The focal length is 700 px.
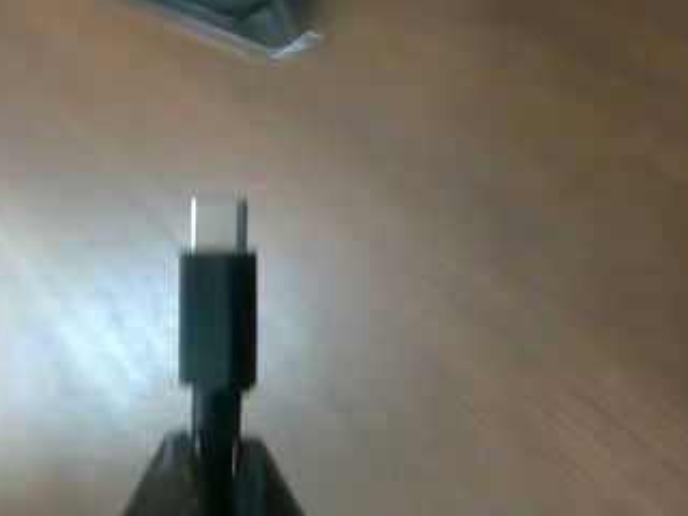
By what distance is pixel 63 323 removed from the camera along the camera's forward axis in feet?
0.921

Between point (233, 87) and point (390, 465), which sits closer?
point (390, 465)

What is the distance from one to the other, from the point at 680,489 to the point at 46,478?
0.228 metres

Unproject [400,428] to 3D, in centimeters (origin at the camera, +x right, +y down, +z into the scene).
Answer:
(1.3, 4.2, 18.2)

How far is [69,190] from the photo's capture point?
0.955 ft

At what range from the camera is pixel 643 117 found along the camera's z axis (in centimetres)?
15.7

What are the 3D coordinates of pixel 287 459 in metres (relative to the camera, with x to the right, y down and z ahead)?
(-0.017, 0.057, 0.202)

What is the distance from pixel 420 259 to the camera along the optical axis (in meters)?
0.184

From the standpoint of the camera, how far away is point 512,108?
0.174m

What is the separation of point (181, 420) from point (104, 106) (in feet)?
0.454

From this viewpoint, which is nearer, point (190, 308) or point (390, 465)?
point (190, 308)

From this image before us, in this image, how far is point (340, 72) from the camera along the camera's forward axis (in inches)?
8.17

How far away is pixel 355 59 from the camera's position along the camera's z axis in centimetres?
20.4

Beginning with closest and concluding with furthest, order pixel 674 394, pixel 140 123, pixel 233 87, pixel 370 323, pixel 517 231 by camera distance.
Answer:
pixel 674 394
pixel 517 231
pixel 370 323
pixel 233 87
pixel 140 123

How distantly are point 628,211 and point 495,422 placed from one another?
0.054 meters

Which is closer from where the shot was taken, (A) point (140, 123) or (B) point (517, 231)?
(B) point (517, 231)

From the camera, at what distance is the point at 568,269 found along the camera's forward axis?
0.162m

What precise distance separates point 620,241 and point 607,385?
30 mm

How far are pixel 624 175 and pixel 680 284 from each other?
0.025m

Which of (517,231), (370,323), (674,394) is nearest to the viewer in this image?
(674,394)

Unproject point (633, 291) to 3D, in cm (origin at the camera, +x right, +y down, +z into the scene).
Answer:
(5.8, 0.6, 15.4)

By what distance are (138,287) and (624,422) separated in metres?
0.166

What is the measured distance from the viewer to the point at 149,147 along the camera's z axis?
10.24 inches
